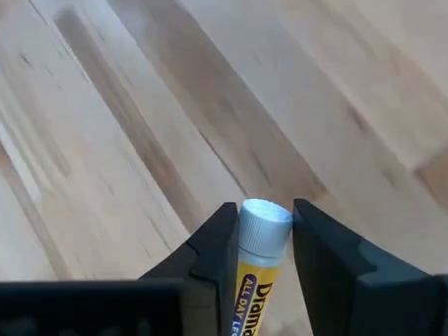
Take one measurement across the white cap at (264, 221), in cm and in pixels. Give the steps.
Actual size ~ 1.8 cm
Opposite edges: (255, 253), (271, 202)
Apparent size = sqrt((271 - 255)**2 + (253 - 202)**2) = 53 px
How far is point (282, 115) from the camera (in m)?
0.20
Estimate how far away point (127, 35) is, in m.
0.23
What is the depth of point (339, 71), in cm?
20.1
